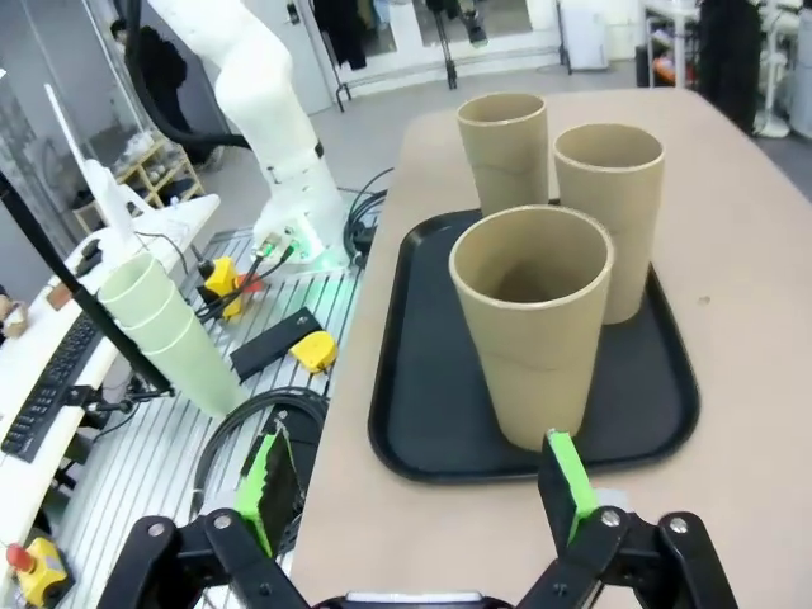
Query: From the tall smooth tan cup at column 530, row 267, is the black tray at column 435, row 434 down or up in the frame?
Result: down
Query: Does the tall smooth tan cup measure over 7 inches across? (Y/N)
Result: N
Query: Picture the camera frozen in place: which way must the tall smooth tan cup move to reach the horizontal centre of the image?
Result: left
